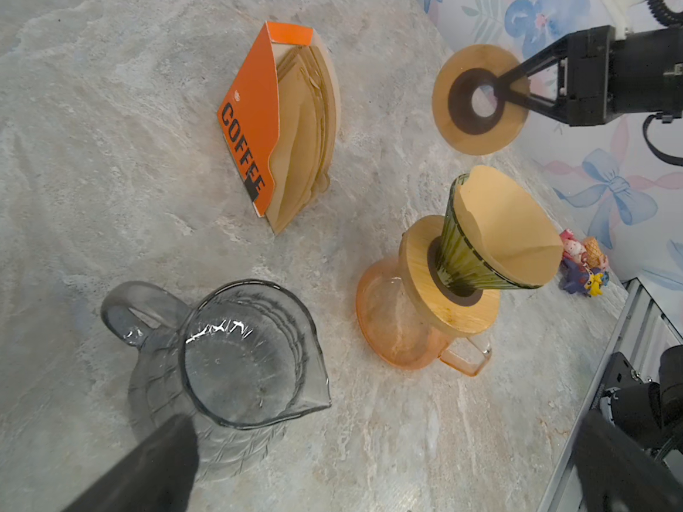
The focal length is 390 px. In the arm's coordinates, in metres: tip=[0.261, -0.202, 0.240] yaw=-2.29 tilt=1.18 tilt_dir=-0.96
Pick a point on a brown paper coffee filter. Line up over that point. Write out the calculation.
Brown paper coffee filter: at (507, 224)
Where the gripper would land: (202, 494)
Offset right in the image ≈ 0.165 m
Offset up in the image ≈ 0.167 m
Image right, in the arm's axes = (cos(yaw), sin(yaw)) = (cos(-2.29), sin(-2.29)) = (-0.659, -0.752)
Image up, in the arm's axes = (-sin(yaw), cos(yaw)) = (0.752, -0.659)
Move = offset right × image right + offset up × image up = 0.165 × (-0.659, -0.752) + 0.167 × (0.752, -0.659) = (0.017, -0.234) m
Goal = tip + move = (0.261, -0.202) + (0.017, -0.234) = (0.278, -0.436) m
Distance to move = √(0.017² + (-0.234)²) = 0.235 m
Lined up before moving (within 0.02 m)? 0.235 ≥ 0.02, so no
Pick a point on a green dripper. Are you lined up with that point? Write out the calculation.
Green dripper: at (471, 261)
Where the gripper would land: (202, 494)
Offset right in the image ≈ 0.116 m
Offset up in the image ≈ 0.119 m
Image right, in the arm's axes = (cos(yaw), sin(yaw)) = (cos(-2.29), sin(-2.29)) = (-0.659, -0.752)
Image up, in the arm's axes = (-sin(yaw), cos(yaw)) = (0.752, -0.659)
Move = offset right × image right + offset up × image up = 0.116 × (-0.659, -0.752) + 0.119 × (0.752, -0.659) = (0.013, -0.166) m
Goal = tip + move = (0.261, -0.202) + (0.013, -0.166) = (0.274, -0.368) m
Distance to move = √(0.013² + (-0.166)²) = 0.167 m
Lined up (within 0.02 m)? 0.167 ≥ 0.02, so no
